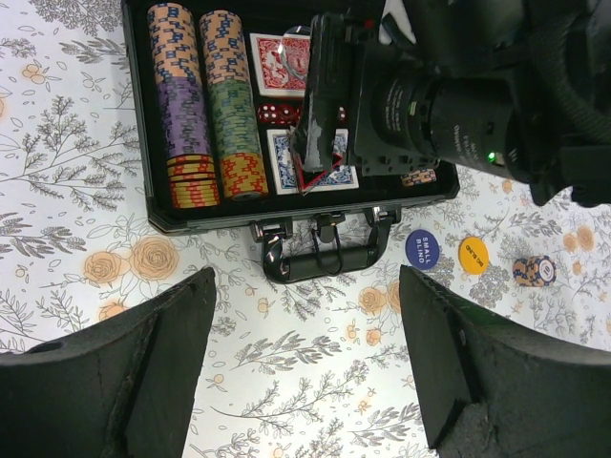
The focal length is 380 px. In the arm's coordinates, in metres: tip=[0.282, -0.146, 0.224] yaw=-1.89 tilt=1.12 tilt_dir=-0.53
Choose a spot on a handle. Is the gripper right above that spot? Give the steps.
Handle: pixel (281, 269)
Where the gripper would land: (216, 297)
Error right in the image ≈ 0.055 m
Error up in the image ≈ 0.025 m
Image right, in the arm's axes = (cos(yaw), sin(yaw)) = (cos(-1.89), sin(-1.89)) = (-0.314, -0.949)
Image up, in the arm's axes = (-sin(yaw), cos(yaw)) = (0.949, -0.314)
Move = error right × image right + error up × image up = 0.055 × (-0.314, -0.949) + 0.025 × (0.949, -0.314) = (0.006, -0.060) m
Target = tip + move = (0.282, -0.146) + (0.006, -0.060) = (0.288, -0.206) m
Length of the move = √(0.006² + (-0.060)²) = 0.060 m
Lined up (within 0.02 m)? 0.060 ≥ 0.02, so no
